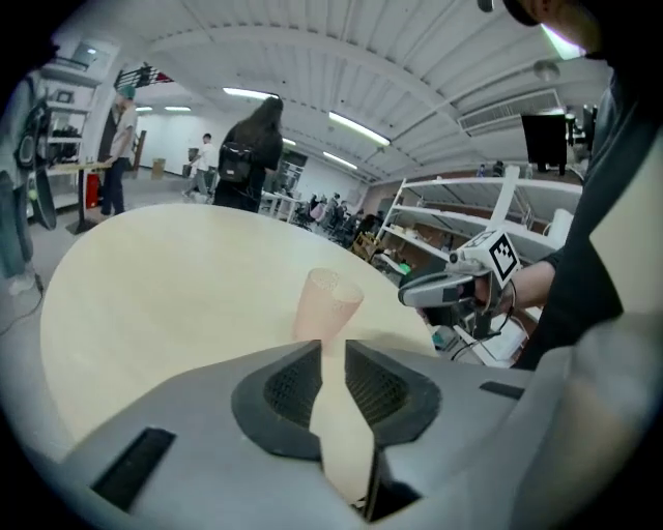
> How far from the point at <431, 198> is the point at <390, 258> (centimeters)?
144.8 cm
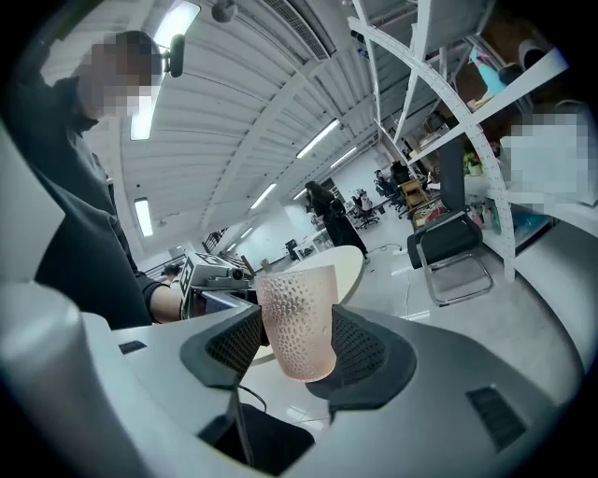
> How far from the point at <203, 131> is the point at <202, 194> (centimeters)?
169.4 cm
